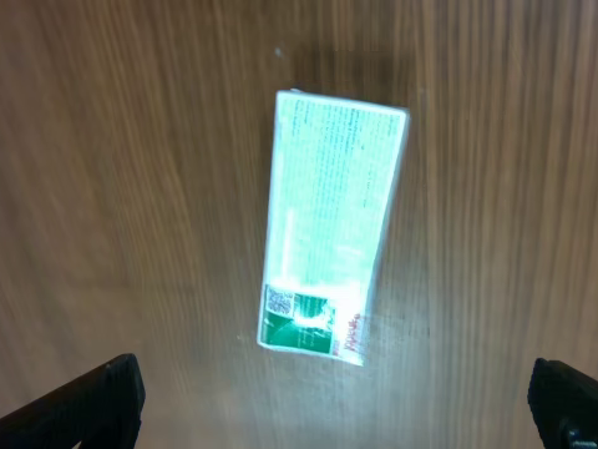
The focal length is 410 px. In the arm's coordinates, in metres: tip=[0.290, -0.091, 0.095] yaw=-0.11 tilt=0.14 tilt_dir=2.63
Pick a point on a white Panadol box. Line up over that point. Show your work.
White Panadol box: at (340, 136)
Spot straight below the gripper: (377, 215)
Offset right in the image ≈ -0.015 m
Offset up in the image ≈ 0.041 m
Image right, in the arm's axes = (cos(yaw), sin(yaw)) = (cos(-0.11), sin(-0.11)) = (0.994, -0.110)
Image up, in the arm's axes = (-sin(yaw), cos(yaw)) = (0.110, 0.994)
Move = offset right * image right + offset up * image up = -0.015 * (0.994, -0.110) + 0.041 * (0.110, 0.994) = (-0.010, 0.042) m
Target = tip + move = (0.290, -0.091) + (-0.010, 0.042) = (0.280, -0.049) m
Distance to move = sqrt((-0.010)^2 + 0.042^2) = 0.043 m
Lined up before the move (within 0.02 m)? 0.043 >= 0.02, so no
